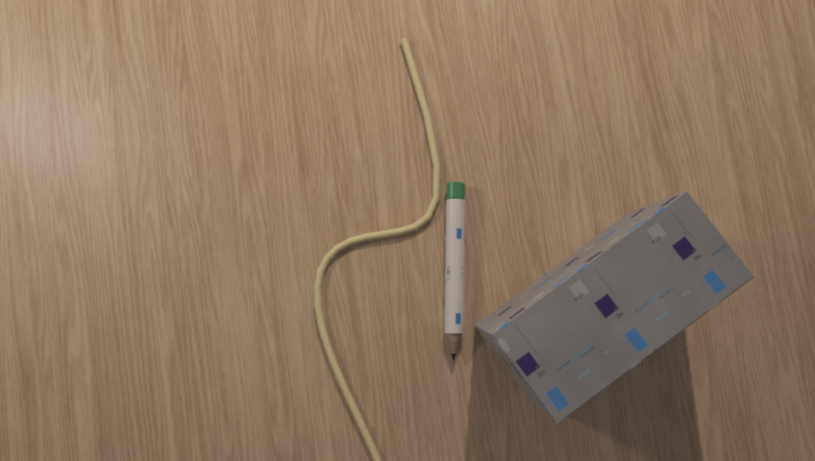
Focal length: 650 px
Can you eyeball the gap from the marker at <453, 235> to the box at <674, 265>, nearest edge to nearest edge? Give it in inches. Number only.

0.4

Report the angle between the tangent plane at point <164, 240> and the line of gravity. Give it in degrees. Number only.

90

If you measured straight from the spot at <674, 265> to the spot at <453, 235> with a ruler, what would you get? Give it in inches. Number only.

7.0

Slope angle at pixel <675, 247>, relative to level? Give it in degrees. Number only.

0

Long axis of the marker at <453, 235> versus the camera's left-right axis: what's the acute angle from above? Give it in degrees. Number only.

89

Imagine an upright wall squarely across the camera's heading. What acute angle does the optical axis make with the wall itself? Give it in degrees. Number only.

6

